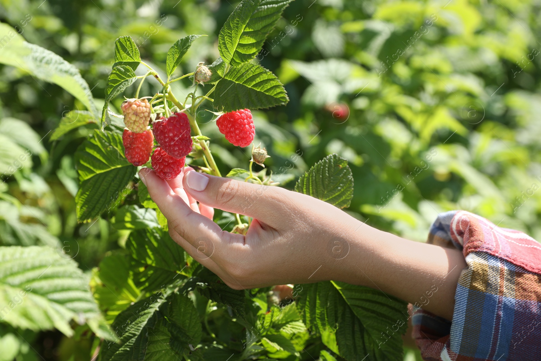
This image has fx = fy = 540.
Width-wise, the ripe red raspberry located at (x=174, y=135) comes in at 2.1 cm.
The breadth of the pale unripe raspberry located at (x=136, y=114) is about 1.5 cm.
